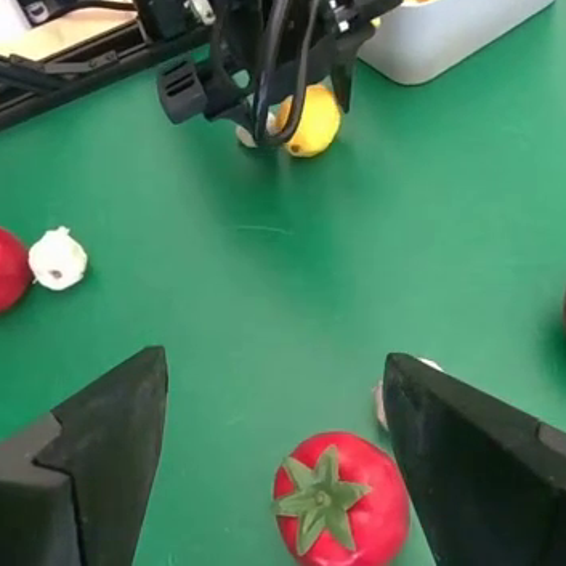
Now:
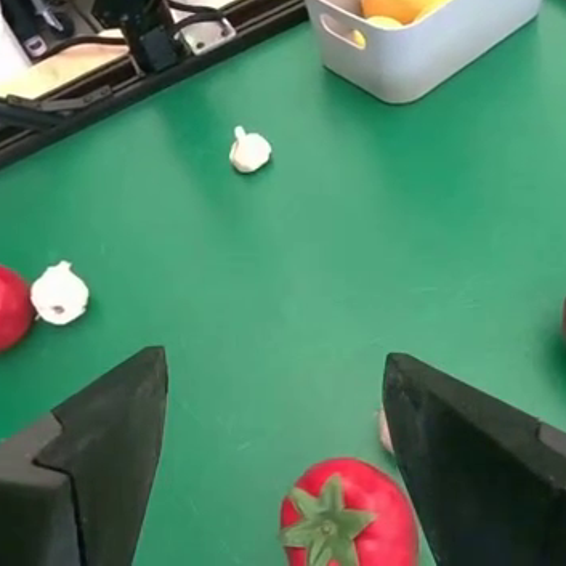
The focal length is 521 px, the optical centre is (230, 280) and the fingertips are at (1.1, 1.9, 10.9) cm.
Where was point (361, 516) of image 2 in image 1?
[355, 489]
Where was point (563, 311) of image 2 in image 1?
[565, 298]
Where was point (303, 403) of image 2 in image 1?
[301, 378]
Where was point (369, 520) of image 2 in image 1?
[363, 492]
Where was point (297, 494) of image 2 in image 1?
[292, 465]
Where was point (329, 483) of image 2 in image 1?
[325, 455]
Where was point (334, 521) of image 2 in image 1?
[328, 493]
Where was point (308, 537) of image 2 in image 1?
[302, 508]
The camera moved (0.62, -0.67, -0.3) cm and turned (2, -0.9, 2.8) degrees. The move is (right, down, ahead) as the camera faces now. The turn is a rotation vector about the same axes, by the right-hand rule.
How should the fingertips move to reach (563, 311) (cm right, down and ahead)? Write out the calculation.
In image 1: (565, 298)
Lens distortion: small
With the camera's turn undone = (565, 298) rotated by (-2, 0.9, -2.8) degrees = (578, 300)
Disparity in x = 578 - 563 = 15 px
Pixels from centre = 578 - 230 = 348 px
Depth = (focal length · move right - pixels from centre · move ahead) / disparity = (521 · 0.62 - 348 · (-0.3)) / 15 = (323.02 - (-104.4)) / 15 = 427.42 / 15 = 28.5 cm
Right of the camera ≈ 18.4 cm
Down from the camera ≈ 1.7 cm
Offset = (right, down, depth) - fingertips = (18.4, 1.7, 28.5) - (1.1, 1.9, 10.9) = (17.3, -0.2, 17.6) cm
Between the fingers? no
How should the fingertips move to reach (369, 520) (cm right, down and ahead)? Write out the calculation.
In image 1: (363, 492)
Lens distortion: small
With the camera's turn undone = (363, 492) rotated by (-2, 0.9, -2.8) degrees = (385, 507)
Disparity in x = 385 - 369 = 16 px
Pixels from centre = 385 - 230 = 155 px
Depth = (focal length · move right - pixels from centre · move ahead) / disparity = (521 · 0.62 - 155 · (-0.3)) / 16 = (323.02 - (-46.5)) / 16 = 369.52 / 16 = 23.1 cm
Right of the camera = (x - centre x) · depth / focal length = (369 - 230) · 23.1 / 521 = 6.2 cm
Down from the camera = (y - centre y) · depth / focal length = (520 - 280) · 23.1 / 521 = 10.6 cm
Offset = (right, down, depth) - fingertips = (6.2, 10.6, 23.1) - (1.1, 1.9, 10.9) = (5.1, 8.7, 12.2) cm
Between the fingers? no
